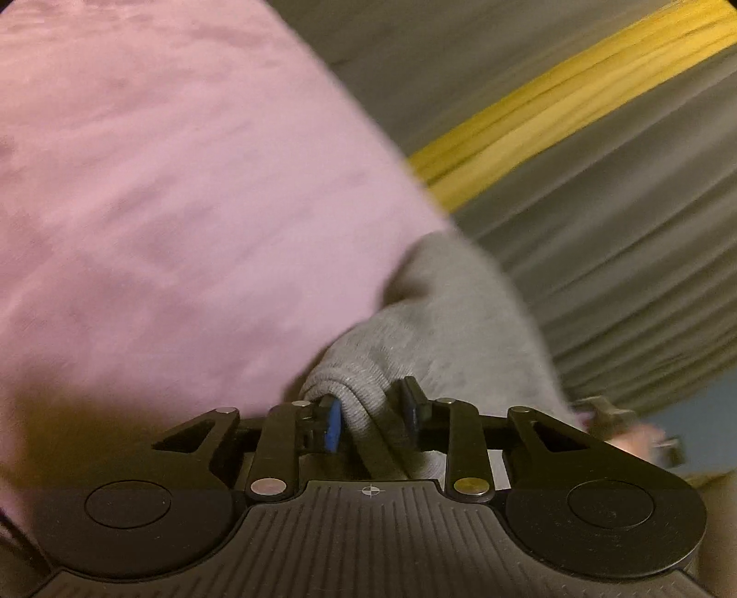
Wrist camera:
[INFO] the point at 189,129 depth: 7.2 inches
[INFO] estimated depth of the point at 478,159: 39.1 inches
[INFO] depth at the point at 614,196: 35.2 inches
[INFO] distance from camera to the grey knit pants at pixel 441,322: 7.7 inches
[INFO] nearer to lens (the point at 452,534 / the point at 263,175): the point at 452,534
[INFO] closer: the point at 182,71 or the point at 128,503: the point at 128,503
